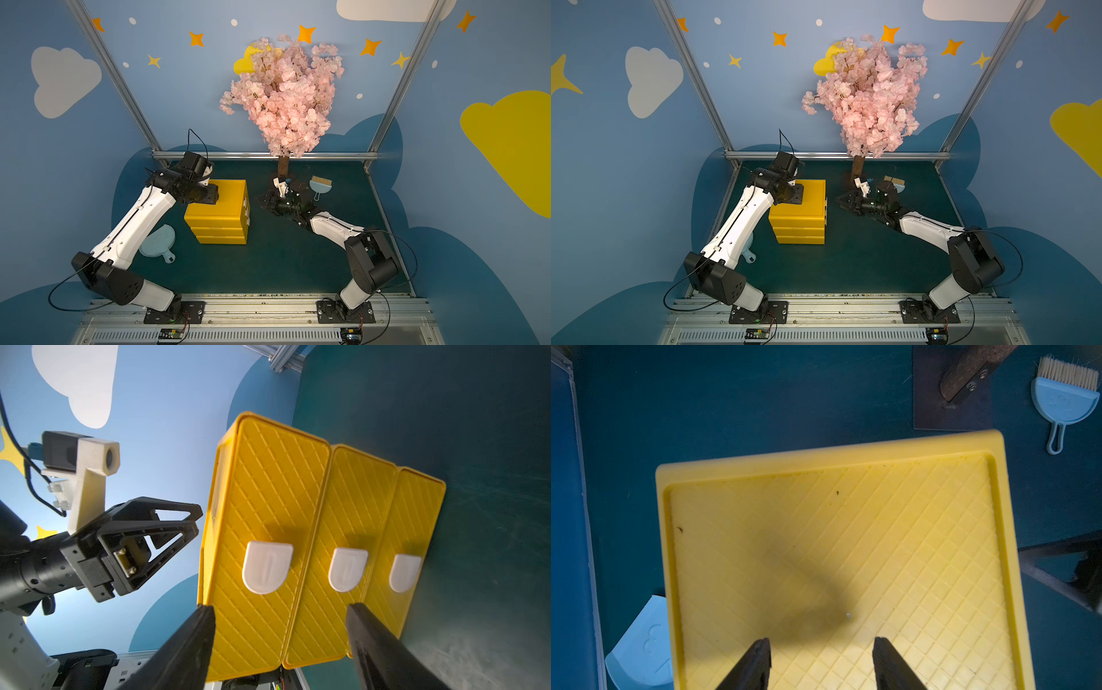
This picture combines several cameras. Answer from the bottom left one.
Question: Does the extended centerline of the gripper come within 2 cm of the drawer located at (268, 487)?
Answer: No.

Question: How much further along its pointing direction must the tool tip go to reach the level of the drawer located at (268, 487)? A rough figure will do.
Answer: About 7 cm along the axis.

